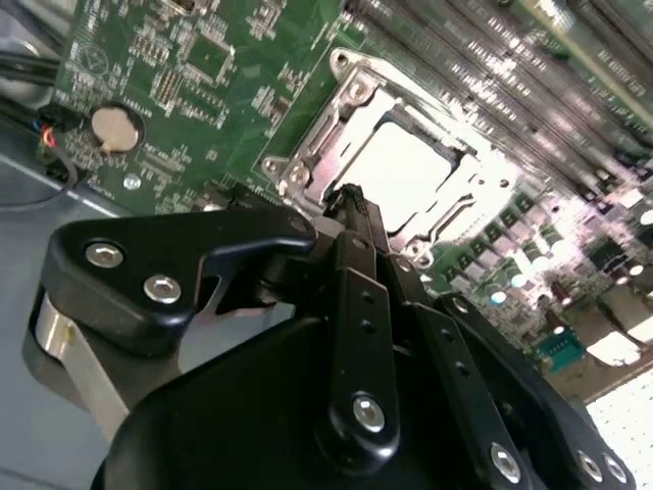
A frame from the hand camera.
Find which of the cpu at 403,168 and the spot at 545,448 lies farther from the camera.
the cpu at 403,168
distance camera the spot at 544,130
about 17 cm
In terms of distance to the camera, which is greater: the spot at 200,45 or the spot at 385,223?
the spot at 385,223
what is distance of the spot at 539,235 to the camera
about 21 cm
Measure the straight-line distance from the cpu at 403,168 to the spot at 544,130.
about 6 cm
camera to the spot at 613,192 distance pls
about 18 cm
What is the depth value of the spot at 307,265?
about 11 cm
